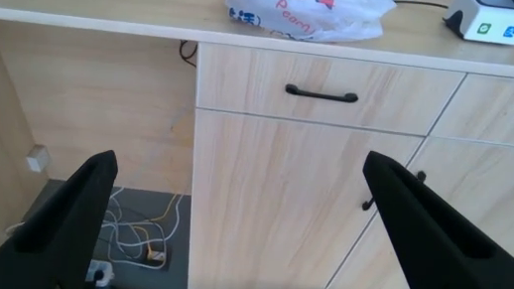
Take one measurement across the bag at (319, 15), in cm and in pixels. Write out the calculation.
Physical size ≈ 23.4 cm
Edges: (229, 15), (382, 15)
Apparent size = 382 - 229 = 153 px
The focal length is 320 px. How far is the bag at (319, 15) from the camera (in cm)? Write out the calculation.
Depth = focal length * physical size / apparent size = 320 * 23.4 / 153 = 48.9 cm
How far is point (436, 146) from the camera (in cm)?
64.4
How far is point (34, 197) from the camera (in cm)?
135.2
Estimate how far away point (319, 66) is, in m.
0.548
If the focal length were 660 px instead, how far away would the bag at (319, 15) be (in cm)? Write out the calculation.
Depth = focal length * physical size / apparent size = 660 * 23.4 / 153 = 100.9 cm
